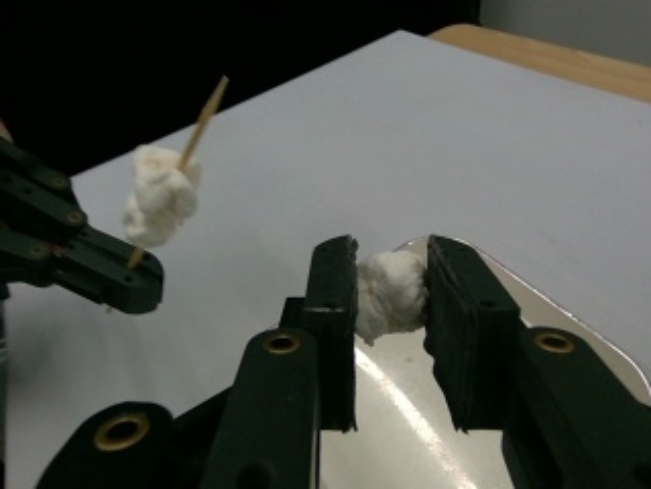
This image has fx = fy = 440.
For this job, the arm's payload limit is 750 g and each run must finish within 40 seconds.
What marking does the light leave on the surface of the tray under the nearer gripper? It leaves a bright, curved streak of reflected light.
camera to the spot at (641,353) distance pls 20.2 centimeters
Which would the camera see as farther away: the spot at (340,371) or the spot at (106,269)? The spot at (106,269)
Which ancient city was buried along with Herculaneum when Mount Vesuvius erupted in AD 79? Pompeii was buried in the same eruption.
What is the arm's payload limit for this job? 750 g
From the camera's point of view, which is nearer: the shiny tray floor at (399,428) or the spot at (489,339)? The spot at (489,339)
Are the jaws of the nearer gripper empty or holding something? Holding a white, fluffy lump
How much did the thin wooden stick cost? The photo can't show what the stick cost, so I can't tell.
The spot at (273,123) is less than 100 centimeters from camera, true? Yes
